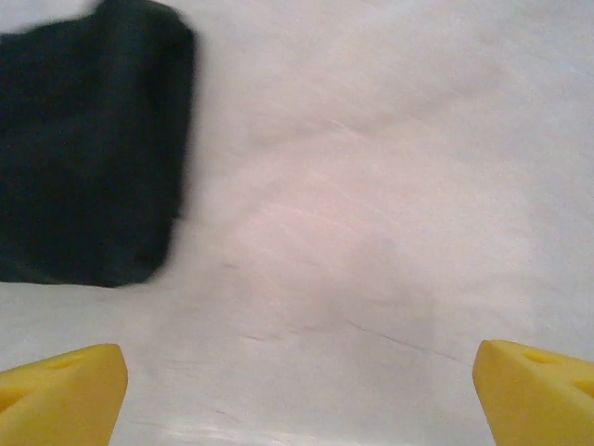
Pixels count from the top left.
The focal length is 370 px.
To point right at the fabric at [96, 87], I need to shift 12cm to the left and 5cm up.
Ignoring sideways offset, the fabric is ahead of the fingertips along the gripper's pointing direction by 17cm.
